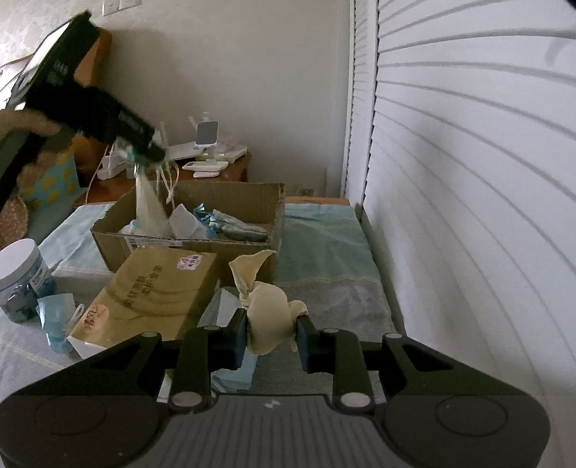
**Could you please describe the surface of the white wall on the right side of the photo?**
It is ribbed, with long parallel ridges running along it.

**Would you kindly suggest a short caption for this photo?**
Gripper view of a cluttered tabletop

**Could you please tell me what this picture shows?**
A black gripper points toward a cream, crumpled item on a table with boxes and other objects, while a hand holds another black device at the left.

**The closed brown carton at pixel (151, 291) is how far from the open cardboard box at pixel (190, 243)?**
roughly 7.2 centimetres

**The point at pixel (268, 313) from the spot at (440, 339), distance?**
roughly 15.4 centimetres

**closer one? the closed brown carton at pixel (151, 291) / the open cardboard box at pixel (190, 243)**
the closed brown carton

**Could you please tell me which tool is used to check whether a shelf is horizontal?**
A spirit level

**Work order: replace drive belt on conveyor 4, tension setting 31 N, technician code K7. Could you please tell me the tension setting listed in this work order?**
31 N

